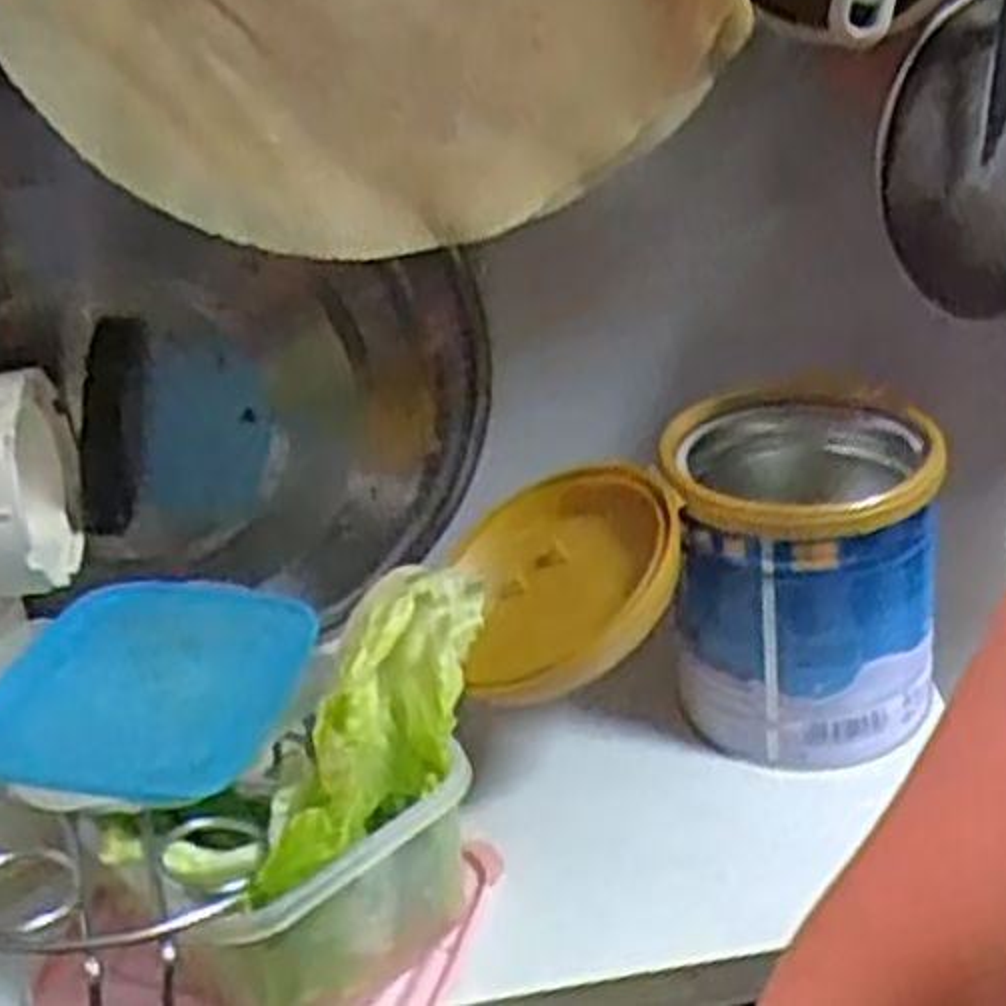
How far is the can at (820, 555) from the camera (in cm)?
70.3
